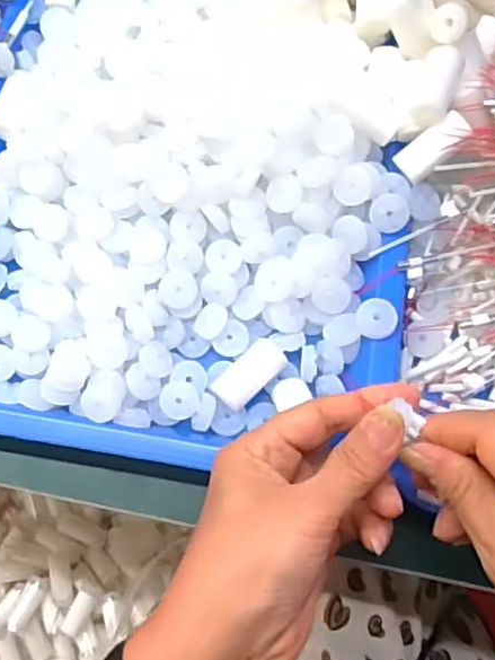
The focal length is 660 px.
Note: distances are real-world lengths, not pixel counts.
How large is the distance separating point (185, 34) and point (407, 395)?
0.850 feet

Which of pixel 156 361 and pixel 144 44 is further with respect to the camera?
pixel 144 44

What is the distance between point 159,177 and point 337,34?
135mm

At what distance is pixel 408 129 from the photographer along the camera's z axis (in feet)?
1.23

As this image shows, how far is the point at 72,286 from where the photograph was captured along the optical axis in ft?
1.20

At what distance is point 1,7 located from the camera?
403 millimetres

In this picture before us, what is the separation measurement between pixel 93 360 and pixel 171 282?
0.06 metres

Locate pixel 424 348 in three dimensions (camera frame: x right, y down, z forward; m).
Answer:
(0.098, 0.010, 0.383)

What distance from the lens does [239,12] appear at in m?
0.41

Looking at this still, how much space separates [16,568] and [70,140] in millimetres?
449

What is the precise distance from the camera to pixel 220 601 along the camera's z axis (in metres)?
0.25

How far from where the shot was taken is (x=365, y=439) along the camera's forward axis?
27.5 centimetres

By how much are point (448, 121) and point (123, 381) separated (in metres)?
0.22

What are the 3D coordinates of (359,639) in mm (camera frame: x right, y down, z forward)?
(71, 201, 440)

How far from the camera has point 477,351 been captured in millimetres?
378

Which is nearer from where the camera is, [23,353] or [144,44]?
[23,353]

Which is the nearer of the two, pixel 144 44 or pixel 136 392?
pixel 136 392

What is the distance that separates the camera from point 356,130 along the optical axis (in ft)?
1.20

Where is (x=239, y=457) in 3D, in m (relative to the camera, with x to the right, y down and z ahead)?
(-0.004, 0.055, 0.285)

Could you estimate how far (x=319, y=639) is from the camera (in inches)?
17.08

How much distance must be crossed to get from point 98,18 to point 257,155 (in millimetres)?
147
